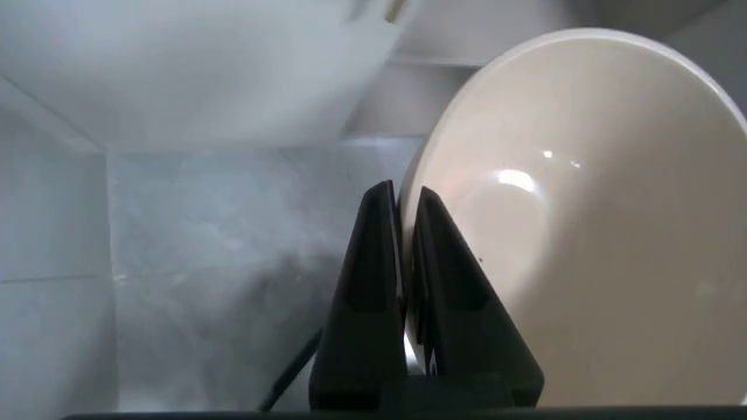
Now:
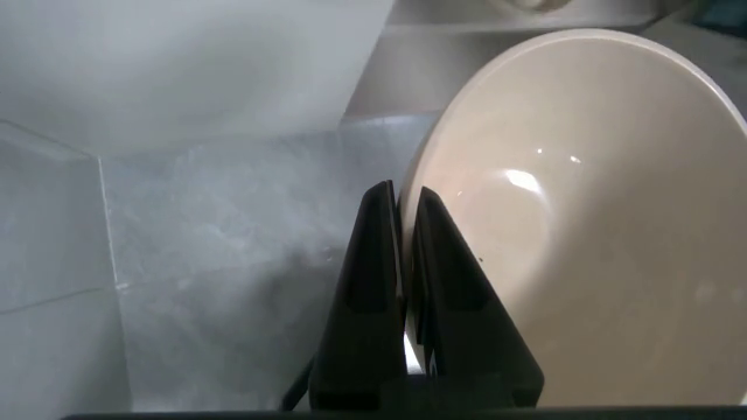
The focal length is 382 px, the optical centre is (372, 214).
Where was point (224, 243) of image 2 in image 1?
[221, 242]
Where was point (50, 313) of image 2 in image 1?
[59, 291]
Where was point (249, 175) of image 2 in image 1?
[248, 181]
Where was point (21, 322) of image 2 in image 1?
[36, 294]
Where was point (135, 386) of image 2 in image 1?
[124, 375]
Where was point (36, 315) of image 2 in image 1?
[48, 290]
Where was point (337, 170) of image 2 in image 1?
[330, 183]
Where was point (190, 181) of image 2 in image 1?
[193, 182]
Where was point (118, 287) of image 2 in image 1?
[115, 278]
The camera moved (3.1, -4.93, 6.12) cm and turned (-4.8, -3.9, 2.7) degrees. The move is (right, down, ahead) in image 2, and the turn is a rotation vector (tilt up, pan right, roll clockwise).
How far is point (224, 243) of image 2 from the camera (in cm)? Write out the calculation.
In image 1: (221, 242)
Lens distortion: small
Corrected for the turn = (221, 242) rotated by (4.8, 3.9, -2.7) degrees = (251, 216)
Shift in x = 251 - 224 = 27 px
Pixels from centre = 251 - 372 = -121 px
Depth = (focal length · move right - pixels from centre · move ahead) / shift = (382 · 3.1 - (-121) · 6.12) / 27 = (1184.2 - (-740.52)) / 27 = 1924.72 / 27 = 71.3 cm
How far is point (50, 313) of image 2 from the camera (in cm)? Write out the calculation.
In image 1: (59, 291)
Lens distortion: small
Corrected for the turn = (59, 291) rotated by (4.8, 3.9, -2.7) degrees = (107, 268)
Shift in x = 107 - 50 = 57 px
Pixels from centre = 107 - 372 = -265 px
Depth = (focal length · move right - pixels from centre · move ahead) / shift = (382 · 3.1 - (-265) · 6.12) / 57 = (1184.2 - (-1621.8)) / 57 = 2806 / 57 = 49.2 cm
